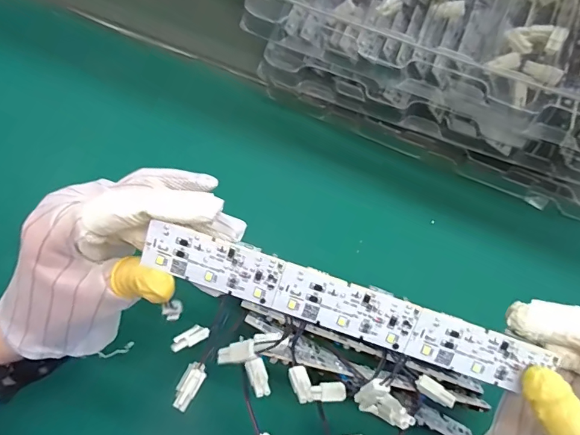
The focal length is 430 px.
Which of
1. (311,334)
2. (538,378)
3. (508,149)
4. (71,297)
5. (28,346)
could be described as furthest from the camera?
(508,149)

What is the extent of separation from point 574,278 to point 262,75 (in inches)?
12.54

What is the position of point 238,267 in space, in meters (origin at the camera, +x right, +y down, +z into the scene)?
(-0.024, 0.023, 0.195)

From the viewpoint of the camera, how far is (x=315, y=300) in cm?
19.5

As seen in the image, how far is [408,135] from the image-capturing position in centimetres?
37.0

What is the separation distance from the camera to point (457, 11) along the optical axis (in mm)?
332

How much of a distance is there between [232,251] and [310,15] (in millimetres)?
256

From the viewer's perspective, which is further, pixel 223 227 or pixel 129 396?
pixel 129 396

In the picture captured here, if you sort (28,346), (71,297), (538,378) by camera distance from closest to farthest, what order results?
(538,378), (71,297), (28,346)

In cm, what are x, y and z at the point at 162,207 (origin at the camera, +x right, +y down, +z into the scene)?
(-5.7, -0.4, 18.9)

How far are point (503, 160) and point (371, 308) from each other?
228mm

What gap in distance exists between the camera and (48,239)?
0.642ft

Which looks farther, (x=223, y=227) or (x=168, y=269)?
(x=223, y=227)

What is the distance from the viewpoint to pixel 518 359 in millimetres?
193

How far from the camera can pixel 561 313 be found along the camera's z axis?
194 mm

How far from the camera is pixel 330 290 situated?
194 millimetres

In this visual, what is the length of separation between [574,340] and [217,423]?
259 mm

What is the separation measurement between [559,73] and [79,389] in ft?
1.440

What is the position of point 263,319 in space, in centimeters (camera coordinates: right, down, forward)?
(-2.1, 7.9, 33.3)

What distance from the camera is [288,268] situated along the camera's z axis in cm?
19.3

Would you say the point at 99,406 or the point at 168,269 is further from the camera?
the point at 99,406

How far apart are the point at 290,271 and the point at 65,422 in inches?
10.37

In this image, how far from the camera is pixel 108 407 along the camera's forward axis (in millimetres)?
341
